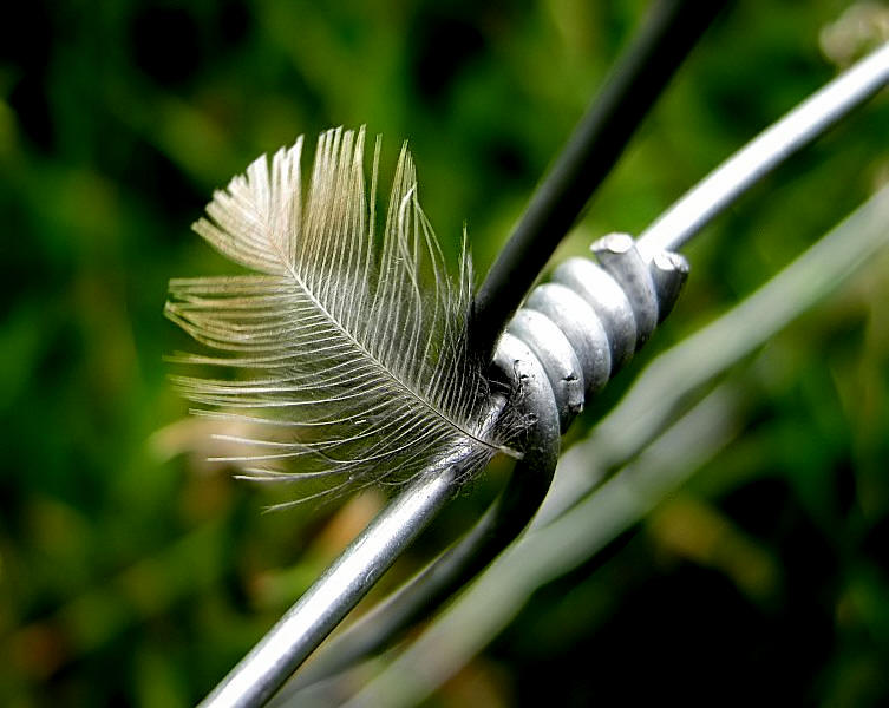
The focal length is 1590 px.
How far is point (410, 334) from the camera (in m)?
0.118
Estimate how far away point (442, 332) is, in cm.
11.6
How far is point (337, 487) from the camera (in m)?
0.120
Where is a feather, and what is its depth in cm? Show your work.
Location: (335, 327)
Edge pixels: (261, 157), (403, 479)
Size in the image = sqrt((403 - 261)^2 + (479 - 157)^2) = 352 px
Physical size ≈ 2.6 cm
Distance = focal length * physical size / size in the image = 1590 * 2.6 / 352 = 11.7 cm
